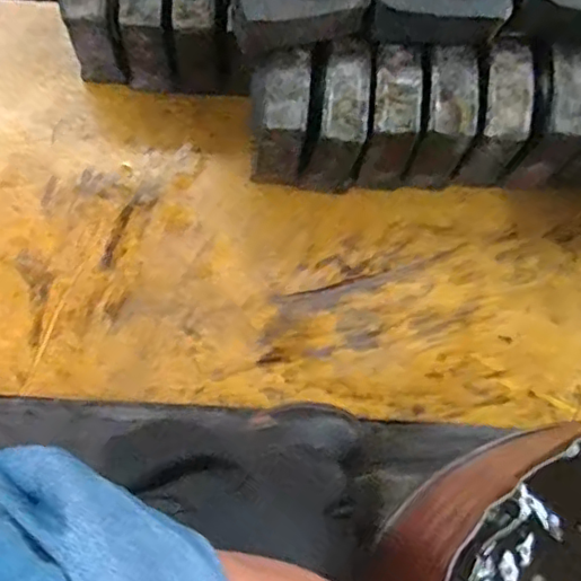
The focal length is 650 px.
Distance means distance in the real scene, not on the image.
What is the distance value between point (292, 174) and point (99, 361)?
39.3cm

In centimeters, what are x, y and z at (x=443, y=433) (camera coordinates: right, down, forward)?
(20.6, 19.3, 88.9)

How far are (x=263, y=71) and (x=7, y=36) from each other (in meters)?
0.478

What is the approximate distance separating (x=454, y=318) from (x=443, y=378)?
0.093 metres

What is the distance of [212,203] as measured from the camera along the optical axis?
0.998m

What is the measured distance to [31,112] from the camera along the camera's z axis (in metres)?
1.021

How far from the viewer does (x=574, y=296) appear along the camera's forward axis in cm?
99.4

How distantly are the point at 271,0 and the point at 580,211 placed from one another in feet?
1.884

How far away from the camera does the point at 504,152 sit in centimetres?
93.6

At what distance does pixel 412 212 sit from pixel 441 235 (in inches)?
2.22

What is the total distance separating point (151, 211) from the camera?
985mm

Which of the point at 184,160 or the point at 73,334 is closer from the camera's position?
the point at 73,334

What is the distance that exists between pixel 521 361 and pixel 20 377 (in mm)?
711

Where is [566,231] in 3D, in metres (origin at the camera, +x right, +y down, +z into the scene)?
(0.423, -0.090, 1.020)

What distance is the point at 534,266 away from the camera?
1.000 metres

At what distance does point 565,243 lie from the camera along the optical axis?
101.6 cm

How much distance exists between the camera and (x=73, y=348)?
0.905 meters

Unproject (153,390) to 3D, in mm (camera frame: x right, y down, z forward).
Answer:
(-188, 138, 879)

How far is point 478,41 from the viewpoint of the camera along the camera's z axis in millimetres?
899

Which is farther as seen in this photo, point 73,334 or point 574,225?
point 574,225

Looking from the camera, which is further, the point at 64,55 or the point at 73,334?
the point at 64,55
